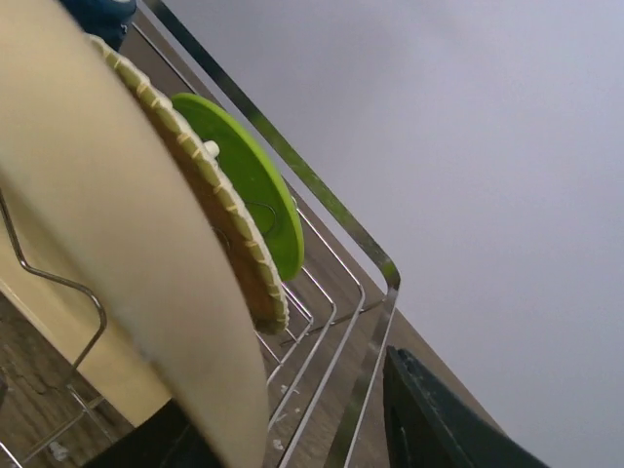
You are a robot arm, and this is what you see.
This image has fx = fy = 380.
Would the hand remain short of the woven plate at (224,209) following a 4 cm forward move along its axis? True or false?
false
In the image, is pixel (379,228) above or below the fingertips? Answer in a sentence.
Pixel (379,228) appears above the fingertips in the image.
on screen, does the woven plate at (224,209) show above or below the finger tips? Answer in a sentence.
The woven plate at (224,209) appears above the finger tips in the image.
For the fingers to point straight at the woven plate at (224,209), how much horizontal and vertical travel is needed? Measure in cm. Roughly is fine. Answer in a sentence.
It needs 3 cm to the left and 3 cm up.
